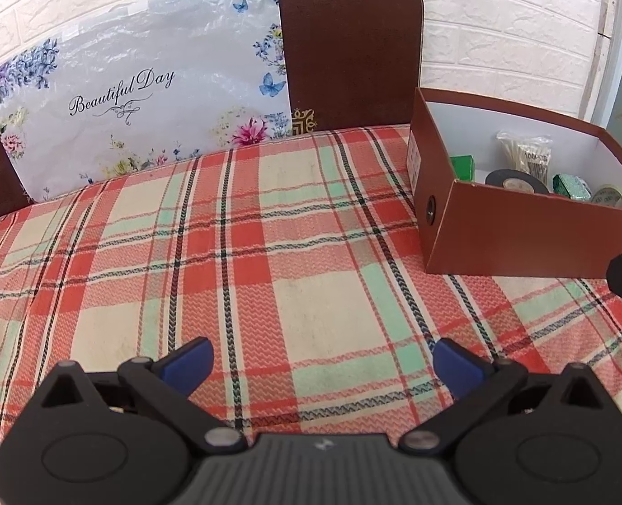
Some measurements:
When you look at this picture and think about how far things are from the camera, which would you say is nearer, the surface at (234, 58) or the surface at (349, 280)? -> surface at (349, 280)
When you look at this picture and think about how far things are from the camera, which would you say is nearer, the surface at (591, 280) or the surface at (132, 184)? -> surface at (591, 280)
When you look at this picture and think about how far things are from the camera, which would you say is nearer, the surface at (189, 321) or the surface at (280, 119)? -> surface at (189, 321)
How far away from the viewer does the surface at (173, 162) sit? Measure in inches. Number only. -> 17.6
